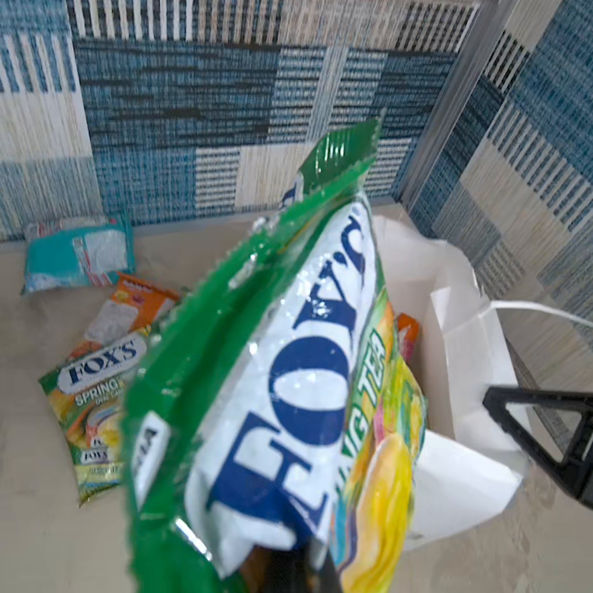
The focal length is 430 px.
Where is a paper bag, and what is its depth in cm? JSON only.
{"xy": [469, 466], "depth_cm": 28.6}
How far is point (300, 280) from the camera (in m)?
0.103
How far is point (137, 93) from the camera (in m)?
0.545
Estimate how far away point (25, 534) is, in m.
0.431
